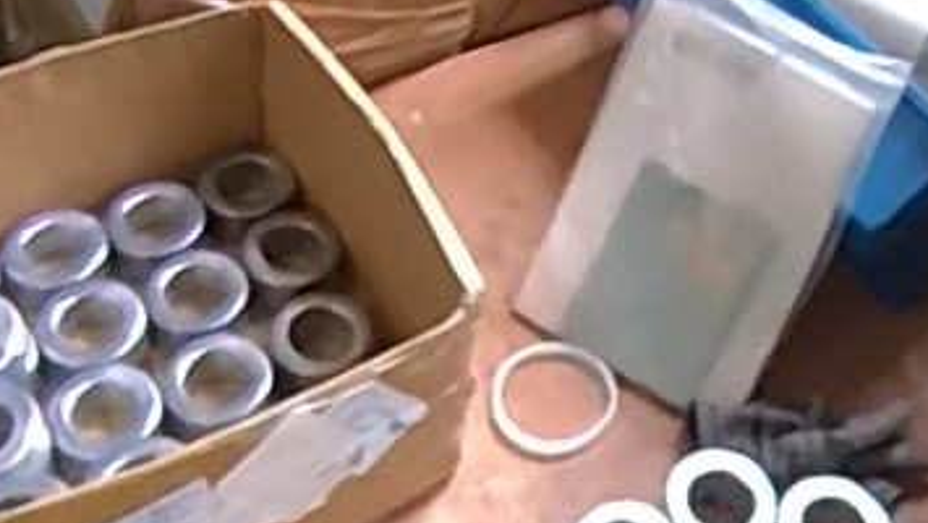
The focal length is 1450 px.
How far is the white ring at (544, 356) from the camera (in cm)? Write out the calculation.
Edge pixels: (487, 400), (619, 400)
Actual size ~ 9.0 cm
Size in the image = 619 - 487 = 132 px
Depth = focal length * actual size / size in the image = 1450 * 9.0 / 132 = 98.9 cm
